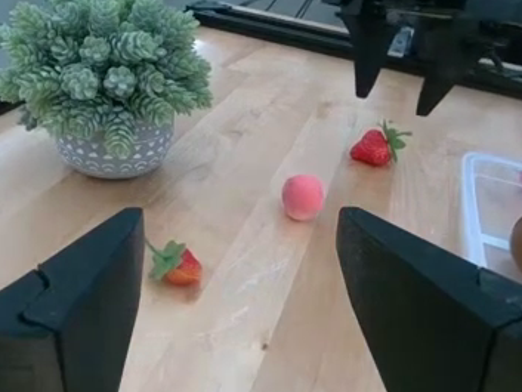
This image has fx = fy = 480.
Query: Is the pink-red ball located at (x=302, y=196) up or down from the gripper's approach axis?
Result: Down
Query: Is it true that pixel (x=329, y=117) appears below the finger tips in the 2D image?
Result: No
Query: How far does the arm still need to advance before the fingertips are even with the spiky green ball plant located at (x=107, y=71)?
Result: Approx. 209 mm
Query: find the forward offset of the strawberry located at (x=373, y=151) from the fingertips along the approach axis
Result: Approx. 306 mm
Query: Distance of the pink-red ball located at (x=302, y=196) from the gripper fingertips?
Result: Approx. 241 mm
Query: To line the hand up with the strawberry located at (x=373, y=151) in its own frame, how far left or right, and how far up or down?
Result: 142 mm right and 93 mm down
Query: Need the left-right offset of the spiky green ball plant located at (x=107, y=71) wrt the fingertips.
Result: 72 mm left
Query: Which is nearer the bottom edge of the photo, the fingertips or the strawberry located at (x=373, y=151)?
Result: The fingertips
